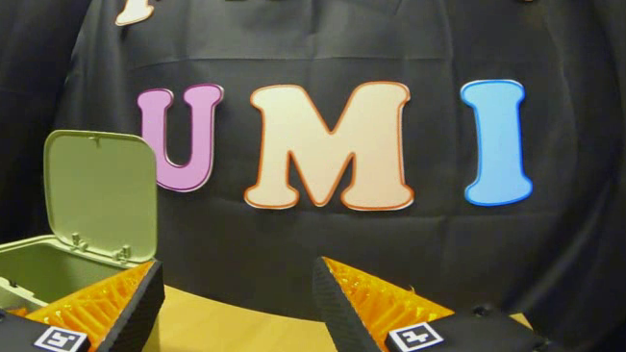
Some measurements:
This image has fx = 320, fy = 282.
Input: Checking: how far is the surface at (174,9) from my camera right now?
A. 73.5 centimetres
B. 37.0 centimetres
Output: A
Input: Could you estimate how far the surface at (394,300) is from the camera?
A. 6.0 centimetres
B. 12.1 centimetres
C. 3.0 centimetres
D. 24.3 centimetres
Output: B
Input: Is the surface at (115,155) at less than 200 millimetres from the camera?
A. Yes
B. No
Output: B
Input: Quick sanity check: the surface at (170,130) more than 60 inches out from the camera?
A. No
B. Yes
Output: A
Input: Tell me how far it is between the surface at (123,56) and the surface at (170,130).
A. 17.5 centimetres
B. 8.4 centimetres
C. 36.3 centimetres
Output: C
